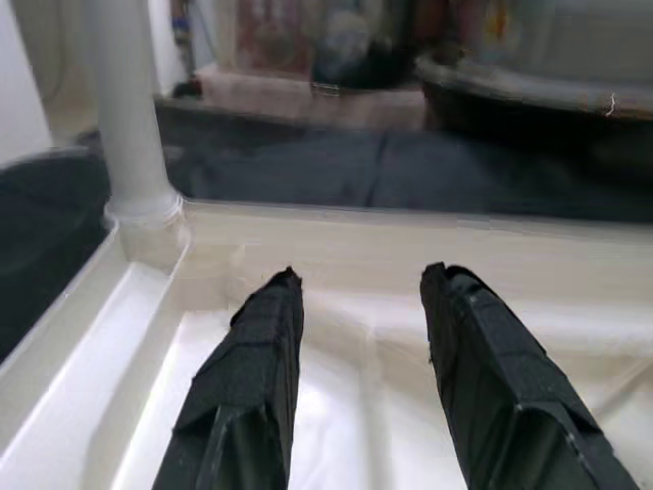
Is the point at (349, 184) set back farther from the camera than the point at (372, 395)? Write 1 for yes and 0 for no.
1
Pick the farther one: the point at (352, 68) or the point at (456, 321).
the point at (352, 68)
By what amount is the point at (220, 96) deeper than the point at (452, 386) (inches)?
33.0 inches
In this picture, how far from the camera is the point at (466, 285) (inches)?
3.3 inches
